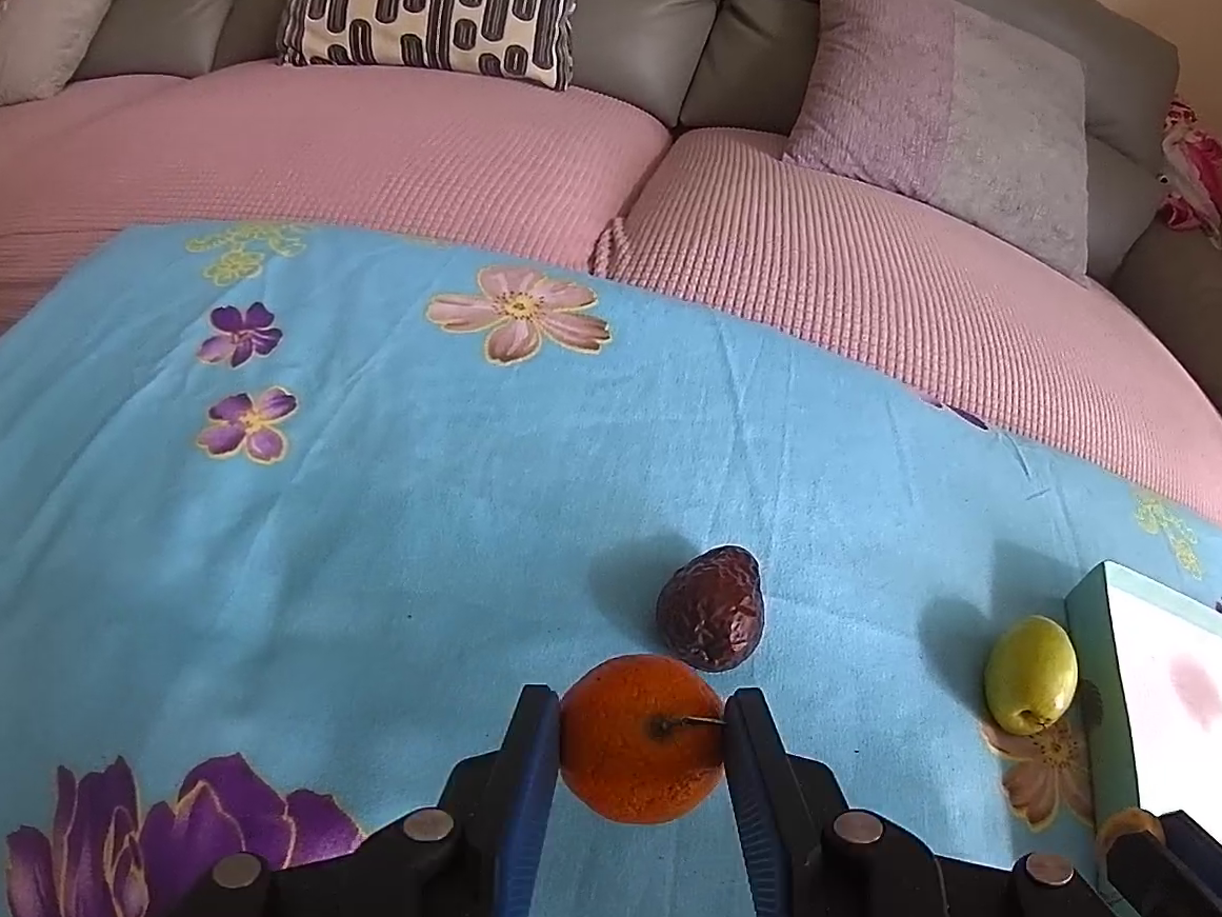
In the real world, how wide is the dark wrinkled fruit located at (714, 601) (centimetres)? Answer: I'd put it at 3.3 cm.
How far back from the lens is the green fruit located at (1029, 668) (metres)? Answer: It's about 0.204 m away.
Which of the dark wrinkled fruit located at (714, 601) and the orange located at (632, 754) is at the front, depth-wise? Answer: The closer one is the orange.
